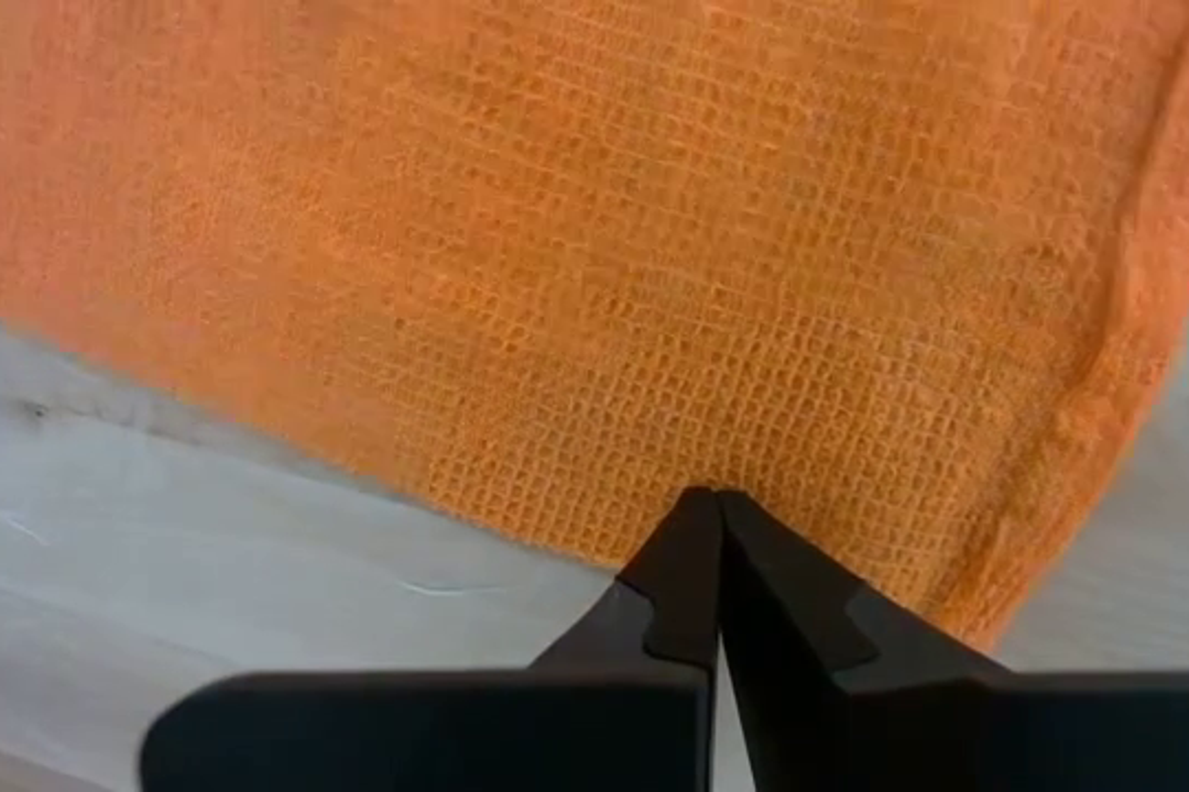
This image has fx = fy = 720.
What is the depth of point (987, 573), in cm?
10.4
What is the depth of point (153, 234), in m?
0.111
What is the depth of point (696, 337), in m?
0.102
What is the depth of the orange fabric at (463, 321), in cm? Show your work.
Real size ≈ 17.9 cm
Opposite edges: (12, 321), (1183, 321)
Size in the image = 1183 - 12 = 1171 px
Distance from the camera = focal length × real size / size in the image = 720 × 17.9 / 1171 = 11.0 cm
